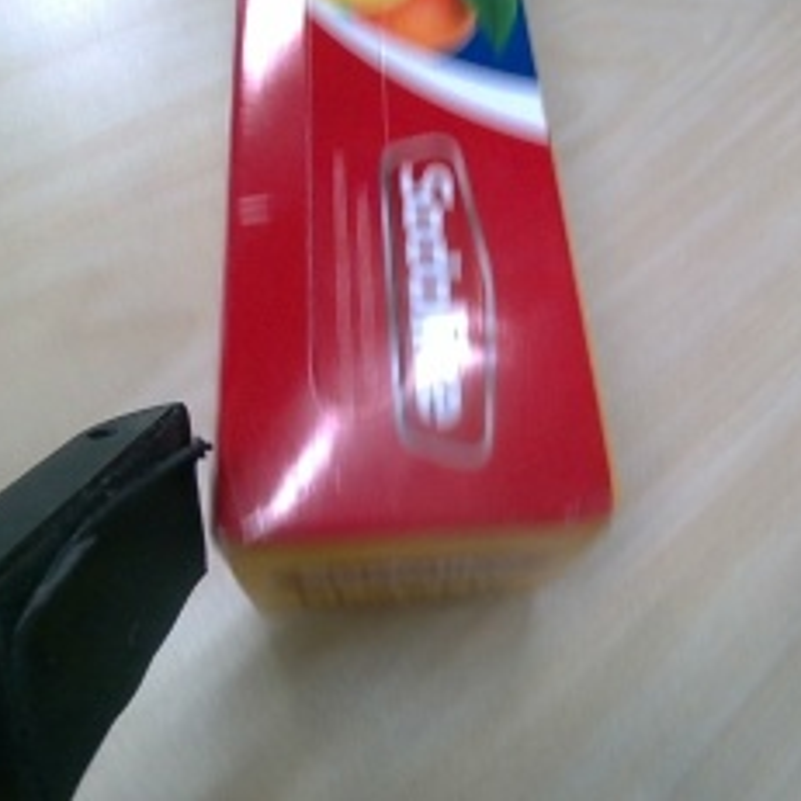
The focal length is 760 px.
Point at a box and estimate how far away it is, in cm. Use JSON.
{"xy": [414, 469], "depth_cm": 10.9}
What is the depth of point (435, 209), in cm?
12.9
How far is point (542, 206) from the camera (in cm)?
13.3
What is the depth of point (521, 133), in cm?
14.0
